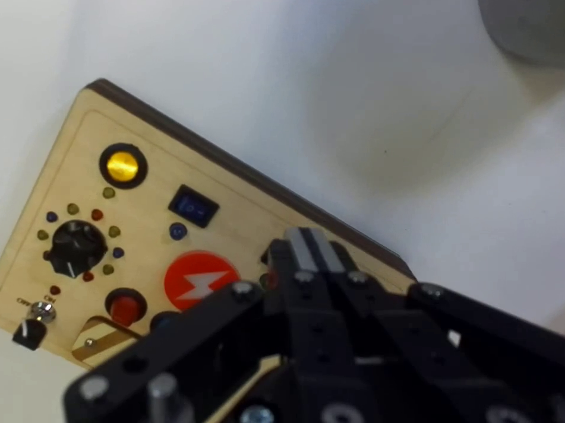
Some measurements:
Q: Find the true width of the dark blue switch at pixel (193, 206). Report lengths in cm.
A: 2.1
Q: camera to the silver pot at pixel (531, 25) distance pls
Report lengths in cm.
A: 16.1
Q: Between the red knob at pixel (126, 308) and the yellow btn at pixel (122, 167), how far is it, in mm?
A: 74
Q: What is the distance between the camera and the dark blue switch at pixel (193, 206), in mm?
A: 207
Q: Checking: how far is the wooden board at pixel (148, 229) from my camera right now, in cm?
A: 21.4
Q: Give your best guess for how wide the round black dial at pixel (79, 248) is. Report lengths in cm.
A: 2.8
